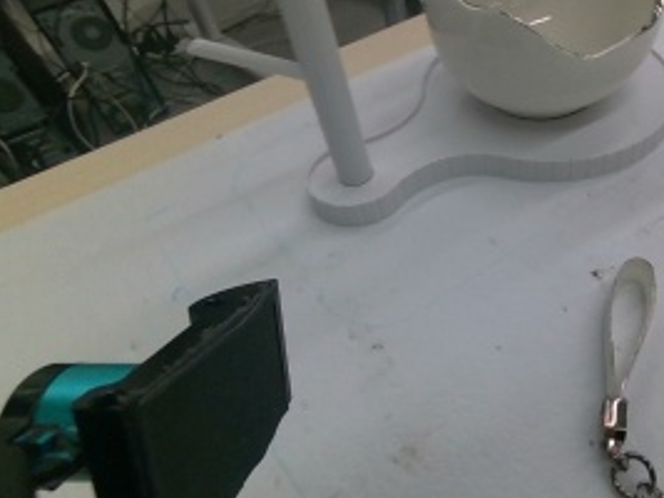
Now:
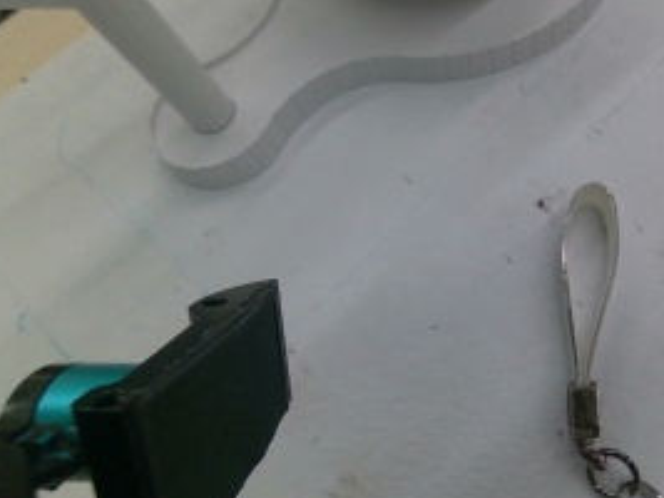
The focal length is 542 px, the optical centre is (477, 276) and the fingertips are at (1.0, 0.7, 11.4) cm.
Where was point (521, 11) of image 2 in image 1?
[596, 141]
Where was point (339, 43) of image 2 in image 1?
[458, 141]
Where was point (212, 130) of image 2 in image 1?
[354, 184]
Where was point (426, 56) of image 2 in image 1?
[522, 159]
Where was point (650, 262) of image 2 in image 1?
out of view
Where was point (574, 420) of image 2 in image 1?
[605, 424]
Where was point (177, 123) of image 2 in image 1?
[329, 175]
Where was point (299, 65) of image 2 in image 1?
[427, 151]
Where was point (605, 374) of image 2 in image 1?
[634, 402]
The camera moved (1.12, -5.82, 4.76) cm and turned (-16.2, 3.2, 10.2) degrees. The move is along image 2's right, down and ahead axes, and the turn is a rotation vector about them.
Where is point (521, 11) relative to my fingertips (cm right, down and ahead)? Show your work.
In image 1: (596, 141)
Lens distortion: small
Corrected for the turn = (596, 141) rotated by (16.2, -3.2, -10.2) degrees = (534, -56)
Parallax in y = -56 - 11 = -67 px
Pixels from centre = -56 - 276 = -332 px
Depth = (focal length × move down - pixels from centre × move ahead) / parallax = (542 × (-5.82) - (-332) × 4.76) / (-67) = (-3154.44 - (-1580.32)) / (-67) = -1574.12 / (-67) = 23.5 cm
Right of the camera = (x - centre x) × depth / focal length = (521 - 477) × 23.5 / 542 = 1.9 cm
Down from the camera = (y - centre y) × depth / focal length = (11 - 276) × 23.5 / 542 = -11.5 cm
Offset = (right, down, depth) - fingertips = (1.9, -11.5, 23.5) - (1.0, 0.7, 11.4) = (0.9, -12.2, 12.1) cm
Between the fingers? no
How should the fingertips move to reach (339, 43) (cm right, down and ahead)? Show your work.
In image 1: (458, 141)
Lens distortion: small
Corrected for the turn = (458, 141) rotated by (16.2, -3.2, -10.2) degrees = (382, -30)
Parallax in y = -30 - 43 = -73 px
Pixels from centre = -30 - 276 = -306 px
Depth = (focal length × move down - pixels from centre × move ahead) / parallax = (542 × (-5.82) - (-306) × 4.76) / (-73) = (-3154.44 - (-1456.56)) / (-73) = -1697.88 / (-73) = 23.3 cm
Right of the camera = (x - centre x) × depth / focal length = (339 - 477) × 23.3 / 542 = -5.9 cm
Down from the camera = (y - centre y) × depth / focal length = (43 - 276) × 23.3 / 542 = -10.0 cm
Offset = (right, down, depth) - fingertips = (-5.9, -10.0, 23.3) - (1.0, 0.7, 11.4) = (-6.9, -10.7, 11.9) cm
Between the fingers? no
